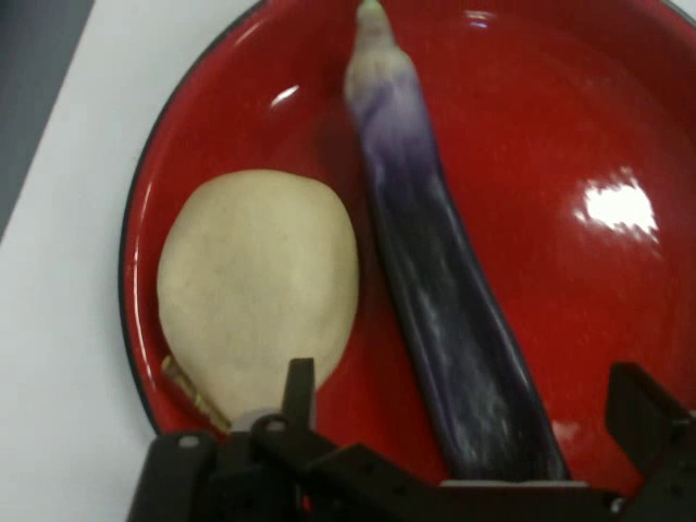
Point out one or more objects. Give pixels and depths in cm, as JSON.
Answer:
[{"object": "red plate", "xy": [587, 131], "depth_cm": 26.5}, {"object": "purple eggplant", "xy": [435, 250], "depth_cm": 24.6}, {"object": "tan potato", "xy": [262, 287], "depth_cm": 21.4}]

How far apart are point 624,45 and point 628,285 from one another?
0.092 metres

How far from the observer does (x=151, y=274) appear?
254 mm

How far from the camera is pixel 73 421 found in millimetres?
276

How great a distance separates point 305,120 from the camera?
0.278m

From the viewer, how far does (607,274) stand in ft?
0.847

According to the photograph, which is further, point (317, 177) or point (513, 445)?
point (317, 177)

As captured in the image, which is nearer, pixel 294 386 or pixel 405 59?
pixel 294 386

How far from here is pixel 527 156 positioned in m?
0.267

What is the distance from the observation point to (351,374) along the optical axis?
0.265m

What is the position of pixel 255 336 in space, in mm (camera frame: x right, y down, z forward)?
(-30, 25, 214)

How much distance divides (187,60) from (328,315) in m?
0.143

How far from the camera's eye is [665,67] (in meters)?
0.248

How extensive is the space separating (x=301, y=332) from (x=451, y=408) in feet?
0.217

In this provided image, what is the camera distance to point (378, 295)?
0.267m

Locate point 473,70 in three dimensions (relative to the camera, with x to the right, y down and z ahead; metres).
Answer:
(0.051, -0.078, 0.272)

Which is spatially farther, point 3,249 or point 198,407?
point 3,249

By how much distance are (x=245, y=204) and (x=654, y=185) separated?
159mm
